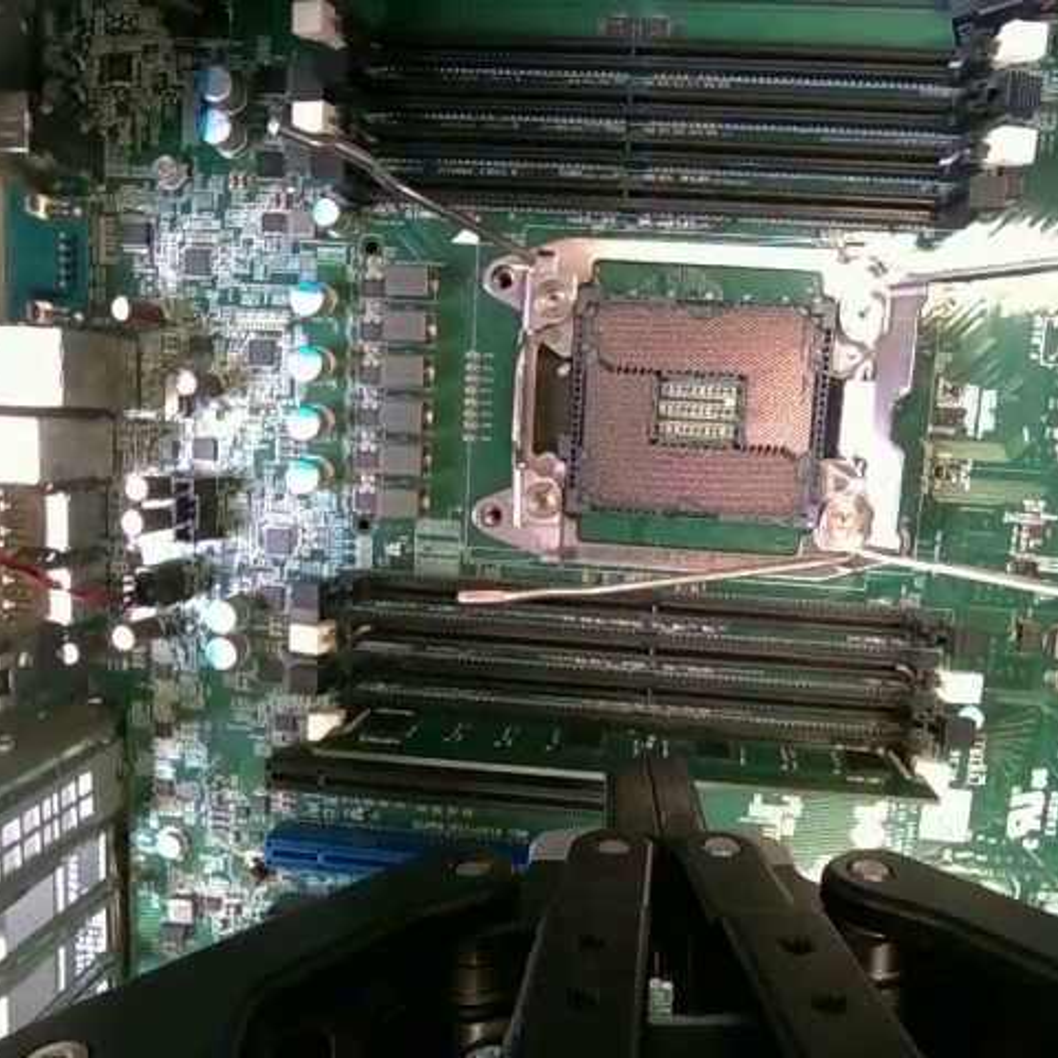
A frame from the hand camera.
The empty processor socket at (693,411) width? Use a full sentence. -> The span of the empty processor socket at (693,411) from edge to edge is 6 cm.
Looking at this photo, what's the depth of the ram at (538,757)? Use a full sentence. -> Seen from the camera, the ram at (538,757) lies at a depth of 19 cm.
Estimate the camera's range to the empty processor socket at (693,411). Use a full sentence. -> The distance from the camera to the empty processor socket at (693,411) comes out to 20 cm.
